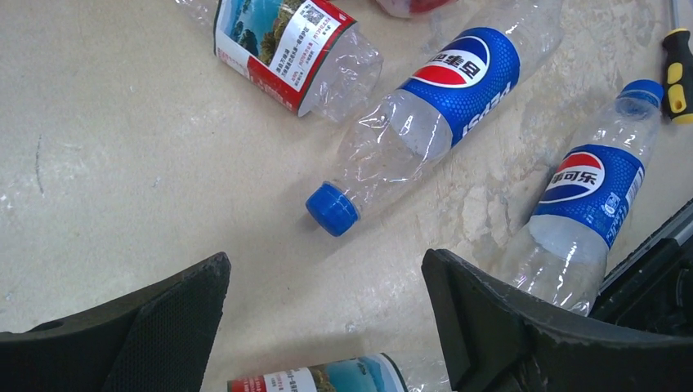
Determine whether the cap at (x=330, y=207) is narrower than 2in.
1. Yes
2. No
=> 1
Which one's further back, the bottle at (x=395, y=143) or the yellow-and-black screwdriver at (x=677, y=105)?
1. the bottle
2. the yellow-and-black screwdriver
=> 2
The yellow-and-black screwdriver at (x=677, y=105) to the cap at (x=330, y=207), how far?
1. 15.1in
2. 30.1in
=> 1
